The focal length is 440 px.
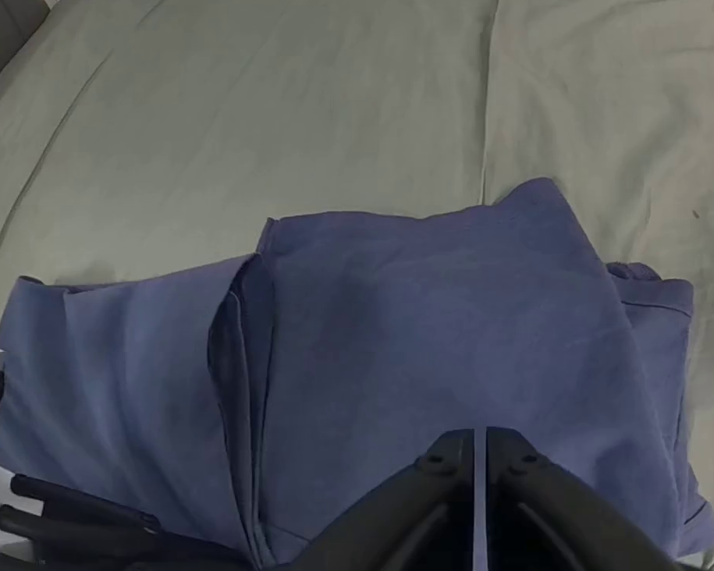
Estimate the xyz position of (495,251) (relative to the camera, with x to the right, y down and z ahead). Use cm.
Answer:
(6.6, -1.6, 20.3)

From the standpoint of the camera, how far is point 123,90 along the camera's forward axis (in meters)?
0.423

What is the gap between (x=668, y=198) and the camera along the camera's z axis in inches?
7.95

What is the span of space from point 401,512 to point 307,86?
32.2cm

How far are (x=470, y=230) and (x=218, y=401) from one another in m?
0.147

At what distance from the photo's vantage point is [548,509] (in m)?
0.066

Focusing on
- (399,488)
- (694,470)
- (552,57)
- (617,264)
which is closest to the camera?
(399,488)

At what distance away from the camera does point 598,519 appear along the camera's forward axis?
0.060 metres

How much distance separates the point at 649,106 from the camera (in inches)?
9.18

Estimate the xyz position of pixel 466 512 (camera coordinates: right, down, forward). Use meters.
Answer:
(0.020, 0.048, 0.083)

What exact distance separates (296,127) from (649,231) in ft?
0.793

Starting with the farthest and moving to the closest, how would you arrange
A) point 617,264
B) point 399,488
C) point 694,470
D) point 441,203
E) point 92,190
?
1. point 92,190
2. point 441,203
3. point 617,264
4. point 694,470
5. point 399,488

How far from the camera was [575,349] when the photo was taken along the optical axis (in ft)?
0.532

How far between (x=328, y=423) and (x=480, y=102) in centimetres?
21.9

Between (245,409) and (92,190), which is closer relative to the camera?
(245,409)

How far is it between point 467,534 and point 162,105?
0.421 m

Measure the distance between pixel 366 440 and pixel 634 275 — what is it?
14.9 centimetres

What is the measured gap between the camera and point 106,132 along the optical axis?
0.391 m

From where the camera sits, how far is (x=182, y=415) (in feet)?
0.670

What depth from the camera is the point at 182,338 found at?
220mm

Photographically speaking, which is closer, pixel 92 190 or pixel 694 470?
pixel 694 470

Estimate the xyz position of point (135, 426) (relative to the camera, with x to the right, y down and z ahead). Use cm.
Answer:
(-12.0, 7.3, 21.3)

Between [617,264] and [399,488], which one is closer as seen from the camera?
[399,488]
